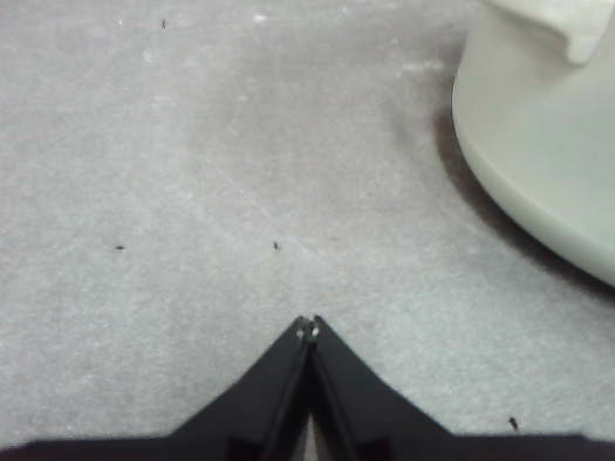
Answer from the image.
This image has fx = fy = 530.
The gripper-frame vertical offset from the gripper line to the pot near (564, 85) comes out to 5.2 centimeters up.
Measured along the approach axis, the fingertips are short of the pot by 8.5 centimeters.
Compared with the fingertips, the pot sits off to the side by 9.3 centimeters right.
